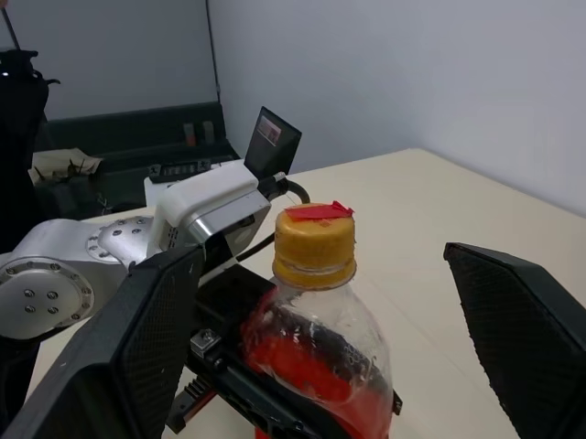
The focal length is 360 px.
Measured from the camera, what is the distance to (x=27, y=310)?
21.9 centimetres

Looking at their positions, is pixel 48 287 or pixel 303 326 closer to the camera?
pixel 303 326

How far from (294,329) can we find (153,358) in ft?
0.23

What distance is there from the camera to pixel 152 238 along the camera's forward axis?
177 millimetres

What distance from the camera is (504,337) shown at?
0.252 feet

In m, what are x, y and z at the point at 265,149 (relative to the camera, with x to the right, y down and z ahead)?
(-0.061, -0.184, 0.951)

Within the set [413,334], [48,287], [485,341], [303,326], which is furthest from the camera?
[413,334]

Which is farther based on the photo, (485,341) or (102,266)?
(102,266)

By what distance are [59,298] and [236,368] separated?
0.458ft

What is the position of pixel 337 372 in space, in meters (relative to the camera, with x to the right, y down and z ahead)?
(0.018, 0.056, 0.131)

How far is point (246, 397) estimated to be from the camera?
5.40 inches

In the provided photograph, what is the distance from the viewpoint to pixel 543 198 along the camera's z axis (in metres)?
0.65

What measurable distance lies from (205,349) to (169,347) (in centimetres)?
7.7

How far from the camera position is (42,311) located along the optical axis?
0.22 meters

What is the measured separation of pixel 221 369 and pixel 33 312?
0.489 ft

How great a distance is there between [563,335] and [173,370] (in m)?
0.07

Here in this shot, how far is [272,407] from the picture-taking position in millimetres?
133

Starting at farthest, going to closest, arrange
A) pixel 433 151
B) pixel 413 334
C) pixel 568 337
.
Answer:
1. pixel 433 151
2. pixel 413 334
3. pixel 568 337

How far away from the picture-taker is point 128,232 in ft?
0.77

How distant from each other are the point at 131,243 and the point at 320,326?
14.8cm

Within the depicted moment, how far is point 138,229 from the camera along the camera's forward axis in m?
0.24

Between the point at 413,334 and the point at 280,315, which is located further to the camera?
the point at 413,334

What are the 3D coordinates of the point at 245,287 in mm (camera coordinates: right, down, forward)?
(-21, 35, 182)
